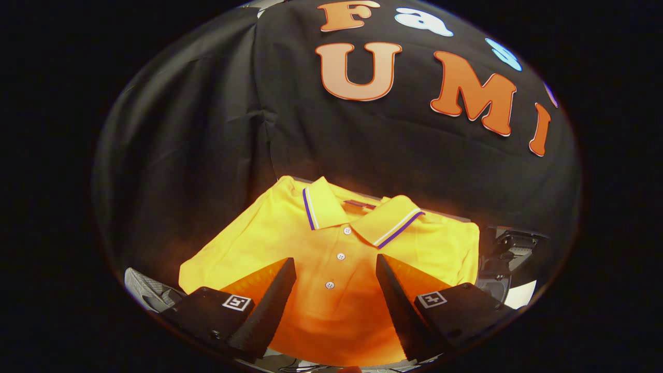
Between the yellow polo shirt at pixel x=331, y=243 and the spot at x=365, y=174, what's closest to the camera?
The yellow polo shirt at pixel x=331, y=243.
Between the spot at x=404, y=103 and the spot at x=444, y=246, what's closest to the camera?
The spot at x=444, y=246.
Between the spot at x=427, y=302 and the spot at x=480, y=185, what's closest to the camera?
The spot at x=427, y=302.
Taking depth into account, what's the distance between the yellow polo shirt at pixel x=331, y=243 and the spot at x=480, y=185?
I'd say 33.8 in.
Does the gap between the lens and the spot at x=243, y=144 exceed 10 in? (Y/N)
Y
So how far is the spot at x=404, y=103 from the spot at x=243, y=144?
About 30.6 in, straight-line.
How much distance lies between the spot at x=239, y=104 and the spot at x=365, y=174, point to point?
The distance is about 30.3 in.
